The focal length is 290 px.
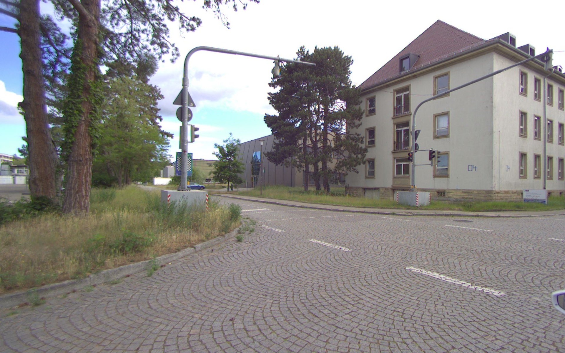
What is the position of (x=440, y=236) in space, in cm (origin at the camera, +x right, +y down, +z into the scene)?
(426, 151, 791)

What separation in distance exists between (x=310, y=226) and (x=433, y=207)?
1094 cm

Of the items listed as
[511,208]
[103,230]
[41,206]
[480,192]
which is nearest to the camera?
[103,230]

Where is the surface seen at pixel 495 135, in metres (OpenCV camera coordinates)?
(16.93, -3.34, 23.29)

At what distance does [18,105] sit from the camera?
8882mm

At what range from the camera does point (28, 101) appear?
27.8 ft

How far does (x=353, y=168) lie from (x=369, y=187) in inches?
127

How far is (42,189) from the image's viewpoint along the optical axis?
8974 mm

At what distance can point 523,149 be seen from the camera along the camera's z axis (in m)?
25.9

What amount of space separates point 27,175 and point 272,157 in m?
25.2

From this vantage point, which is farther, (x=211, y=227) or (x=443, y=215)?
(x=443, y=215)

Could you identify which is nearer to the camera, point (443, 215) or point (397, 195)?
point (443, 215)

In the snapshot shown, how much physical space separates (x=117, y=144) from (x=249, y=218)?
104 ft

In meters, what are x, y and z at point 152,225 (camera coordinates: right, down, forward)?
(-3.30, 1.11, 7.21)

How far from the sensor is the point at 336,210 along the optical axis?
1500cm

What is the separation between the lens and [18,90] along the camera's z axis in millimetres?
8994

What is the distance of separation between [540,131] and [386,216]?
25.8m

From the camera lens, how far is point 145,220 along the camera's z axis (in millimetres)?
7768

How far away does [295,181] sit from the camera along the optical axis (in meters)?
47.6

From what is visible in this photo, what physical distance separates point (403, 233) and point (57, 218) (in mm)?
9662

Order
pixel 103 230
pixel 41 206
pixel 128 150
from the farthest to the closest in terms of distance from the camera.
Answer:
pixel 128 150 → pixel 41 206 → pixel 103 230

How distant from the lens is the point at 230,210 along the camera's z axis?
32.4ft

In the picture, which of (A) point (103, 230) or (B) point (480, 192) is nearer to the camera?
(A) point (103, 230)
